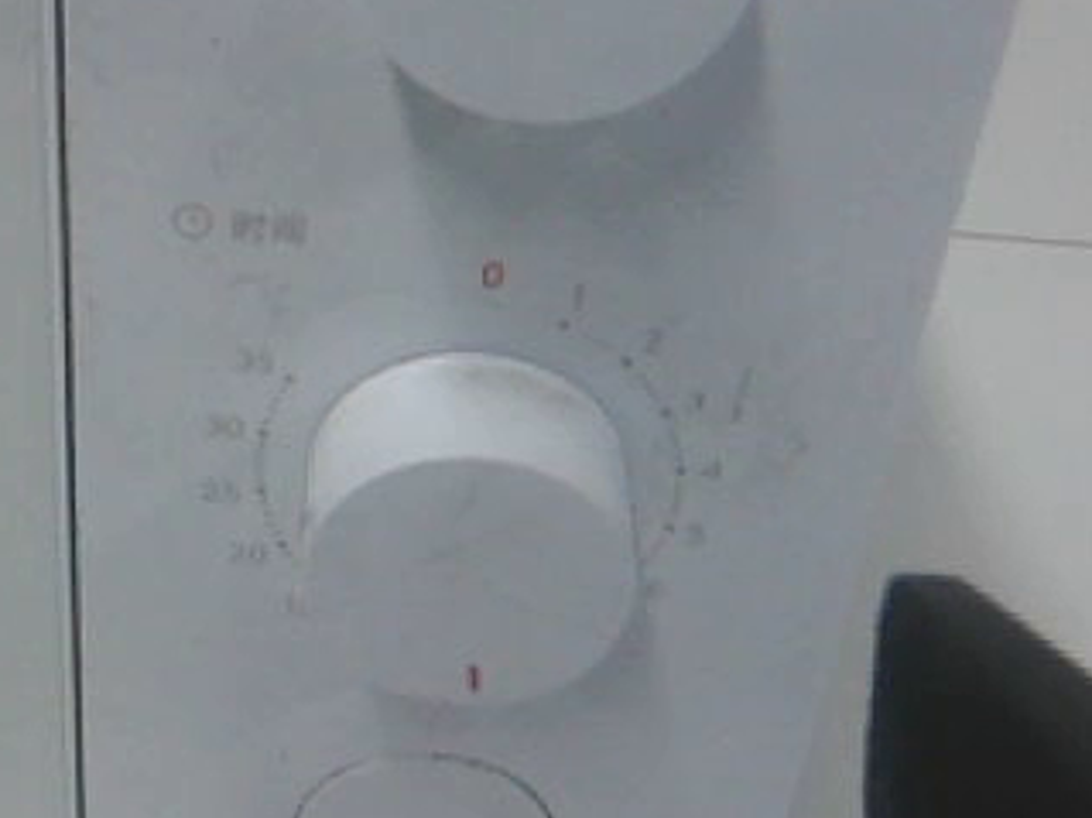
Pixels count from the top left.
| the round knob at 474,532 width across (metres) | 0.034 |
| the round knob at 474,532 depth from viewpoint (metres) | 0.180 |
